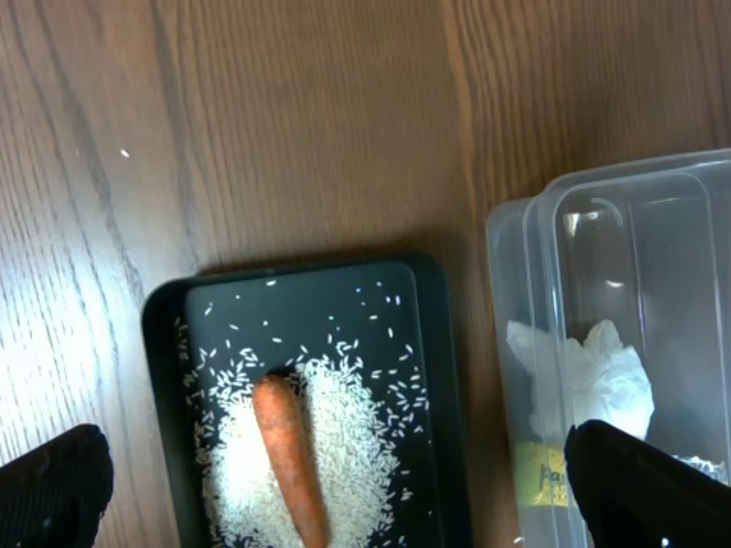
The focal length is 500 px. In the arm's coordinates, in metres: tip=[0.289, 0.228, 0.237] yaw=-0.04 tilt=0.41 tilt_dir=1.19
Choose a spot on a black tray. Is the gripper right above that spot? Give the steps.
Black tray: at (320, 302)
Where the gripper would land: (282, 297)
Error right in the picture ≈ 0.026 m
Error up in the picture ≈ -0.003 m
Picture right, in the arm's axes = (cos(yaw), sin(yaw)) = (cos(-0.04), sin(-0.04)) = (0.999, -0.040)
Picture up, in the arm's axes = (-sin(yaw), cos(yaw)) = (0.040, 0.999)
Move = error right × picture right + error up × picture up = 0.026 × (0.999, -0.040) + (-0.003) × (0.040, 0.999) = (0.026, -0.004) m
Goal = tip + move = (0.289, 0.228) + (0.026, -0.004) = (0.315, 0.224) m
Length of the move = √(0.026² + (-0.004)²) = 0.026 m
Lined up (within 0.02 m)? 0.026 ≥ 0.02, so no
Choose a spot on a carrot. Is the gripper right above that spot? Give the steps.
Carrot: at (276, 408)
Where the gripper would land: (282, 297)
Error right in the picture ≈ -0.005 m
Error up in the picture ≈ -0.069 m
Picture right, in the arm's axes = (cos(yaw), sin(yaw)) = (cos(-0.04), sin(-0.04)) = (0.999, -0.040)
Picture up, in the arm's axes = (-sin(yaw), cos(yaw)) = (0.040, 0.999)
Move = error right × picture right + error up × picture up = -0.005 × (0.999, -0.040) + (-0.069) × (0.040, 0.999) = (-0.008, -0.069) m
Goal = tip + move = (0.289, 0.228) + (-0.008, -0.069) = (0.281, 0.159) m
Length of the move = √((-0.008)² + (-0.069)²) = 0.069 m
Lined up (within 0.02 m)? 0.069 ≥ 0.02, so no
